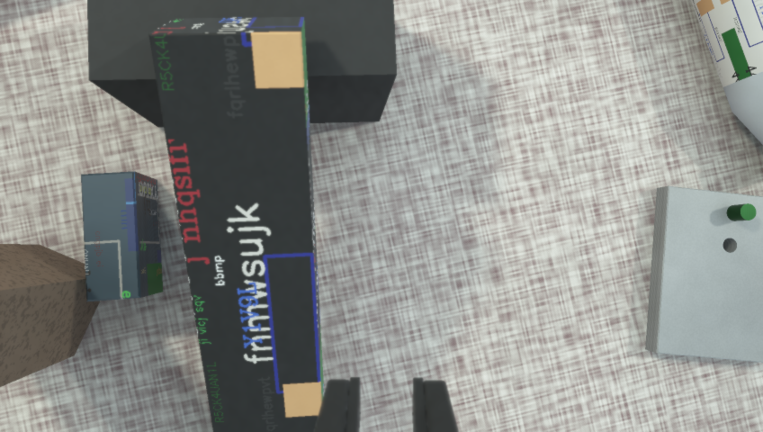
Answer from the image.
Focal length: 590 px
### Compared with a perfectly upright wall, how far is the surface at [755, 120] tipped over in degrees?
4 deg

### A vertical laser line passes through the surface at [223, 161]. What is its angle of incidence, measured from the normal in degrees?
28 deg

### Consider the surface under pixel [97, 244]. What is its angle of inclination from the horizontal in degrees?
0 deg

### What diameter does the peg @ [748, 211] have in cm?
0.8 centimetres

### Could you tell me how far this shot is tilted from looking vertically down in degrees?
5 deg

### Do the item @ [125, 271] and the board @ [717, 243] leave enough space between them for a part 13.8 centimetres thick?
yes

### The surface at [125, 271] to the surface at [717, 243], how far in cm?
27.9 centimetres

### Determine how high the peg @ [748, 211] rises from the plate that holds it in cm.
1.0 centimetres

